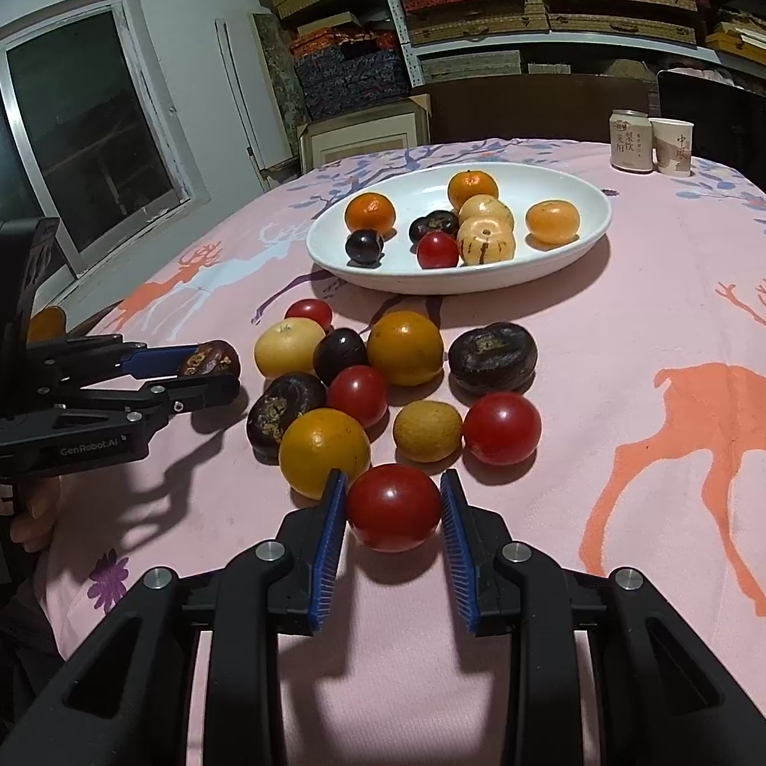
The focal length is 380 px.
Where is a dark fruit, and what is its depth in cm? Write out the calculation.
Pixel: (490, 358)
Edge pixels: (448, 363), (537, 353)
Size in pixels = √((537 - 448)² + (363 - 353)²) = 90 px
Physical size ≈ 4.3 cm
Depth = focal length × physical size / size in pixels = 380 × 4.3 / 90 = 18.2 cm
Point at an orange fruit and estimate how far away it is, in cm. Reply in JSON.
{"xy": [369, 210], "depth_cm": 30.1}
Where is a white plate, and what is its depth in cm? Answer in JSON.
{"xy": [414, 193], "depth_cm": 37.7}
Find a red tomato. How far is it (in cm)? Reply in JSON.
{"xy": [393, 502], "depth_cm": 10.6}
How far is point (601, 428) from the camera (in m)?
0.149
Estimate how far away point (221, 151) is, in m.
1.249
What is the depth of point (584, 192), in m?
0.277
